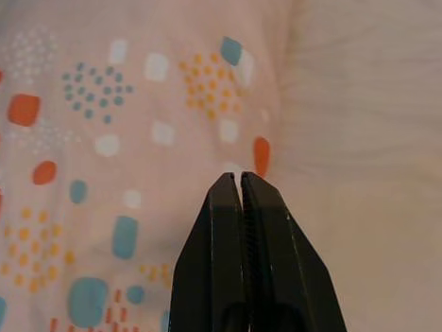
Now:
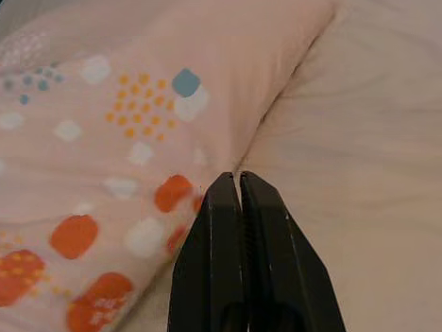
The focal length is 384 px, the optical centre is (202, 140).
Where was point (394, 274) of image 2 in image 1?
[378, 218]
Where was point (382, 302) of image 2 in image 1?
[366, 245]
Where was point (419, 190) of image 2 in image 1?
[406, 137]
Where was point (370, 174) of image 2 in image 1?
[357, 123]
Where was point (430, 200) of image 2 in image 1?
[416, 146]
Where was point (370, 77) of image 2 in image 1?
[359, 26]
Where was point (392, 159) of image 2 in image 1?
[379, 107]
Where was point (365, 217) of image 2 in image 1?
[352, 164]
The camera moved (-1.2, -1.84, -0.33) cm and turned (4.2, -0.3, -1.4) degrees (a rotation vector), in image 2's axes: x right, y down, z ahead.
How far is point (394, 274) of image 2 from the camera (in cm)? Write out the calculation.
In image 1: (378, 218)
Lens distortion: small
Without the rotation = (378, 218) rotated by (-4.2, 0.3, 1.4) degrees = (381, 252)
Parallax in y = 252 − 274 = -22 px
Pixels from centre = 252 − 140 = 112 px
Depth = (focal length × move down − pixels from centre × move ahead) / parallax = (384 × (-1.84) − 112 × (-0.33)) / (-22) = (-706.56 − (-36.96)) / (-22) = -669.6 / (-22) = 30.4 cm
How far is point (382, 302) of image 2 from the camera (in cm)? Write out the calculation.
In image 1: (366, 245)
Lens distortion: small
Without the rotation = (366, 245) rotated by (-4.2, 0.3, 1.4) degrees = (369, 280)
Parallax in y = 280 − 302 = -22 px
Pixels from centre = 280 − 140 = 140 px
Depth = (focal length × move down − pixels from centre × move ahead) / parallax = (384 × (-1.84) − 140 × (-0.33)) / (-22) = (-706.56 − (-46.2)) / (-22) = -660.36 / (-22) = 30.0 cm
